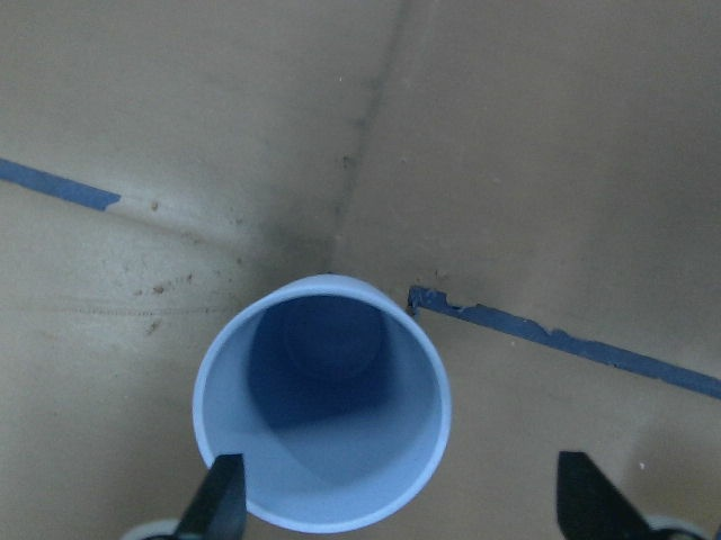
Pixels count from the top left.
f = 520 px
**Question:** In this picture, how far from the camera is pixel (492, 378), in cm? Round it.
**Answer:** It's about 27 centimeters away.

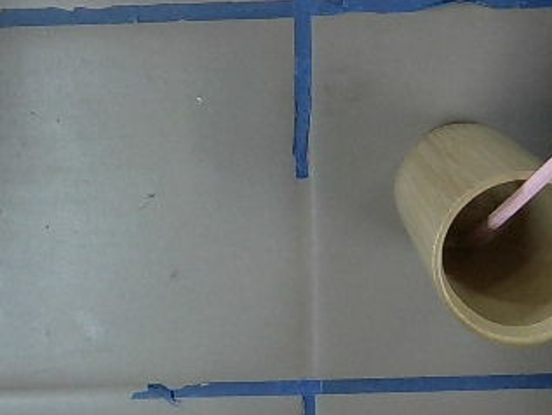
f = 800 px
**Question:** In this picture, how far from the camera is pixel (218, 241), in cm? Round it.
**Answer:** It's about 50 centimeters away.

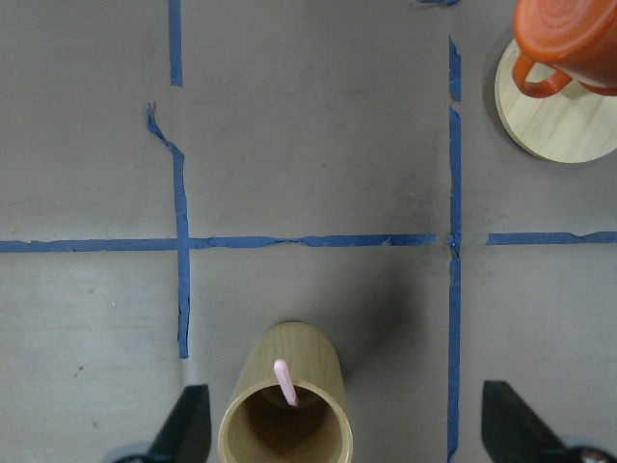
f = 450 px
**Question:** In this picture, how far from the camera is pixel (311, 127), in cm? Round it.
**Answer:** It's about 38 centimeters away.

